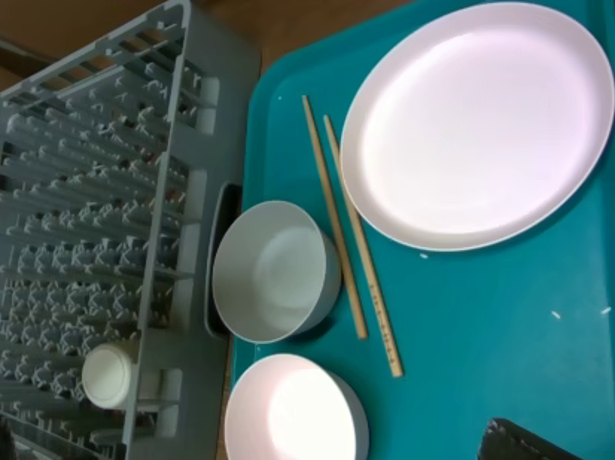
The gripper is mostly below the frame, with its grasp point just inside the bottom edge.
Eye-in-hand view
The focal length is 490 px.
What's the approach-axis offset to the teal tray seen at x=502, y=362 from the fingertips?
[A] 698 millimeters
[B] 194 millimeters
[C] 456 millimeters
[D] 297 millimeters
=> B
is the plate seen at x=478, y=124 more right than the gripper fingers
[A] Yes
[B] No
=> A
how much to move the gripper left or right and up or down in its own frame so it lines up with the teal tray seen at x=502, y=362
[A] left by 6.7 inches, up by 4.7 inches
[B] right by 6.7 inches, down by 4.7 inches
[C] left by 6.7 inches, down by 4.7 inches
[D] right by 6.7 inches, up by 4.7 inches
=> B
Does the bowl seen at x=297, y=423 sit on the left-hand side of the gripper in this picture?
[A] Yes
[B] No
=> B
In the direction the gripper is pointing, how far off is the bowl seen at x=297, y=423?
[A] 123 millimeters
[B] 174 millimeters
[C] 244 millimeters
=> C
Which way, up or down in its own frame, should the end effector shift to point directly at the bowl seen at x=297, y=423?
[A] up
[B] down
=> B
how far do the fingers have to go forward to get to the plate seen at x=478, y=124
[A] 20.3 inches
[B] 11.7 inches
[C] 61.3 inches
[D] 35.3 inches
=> B
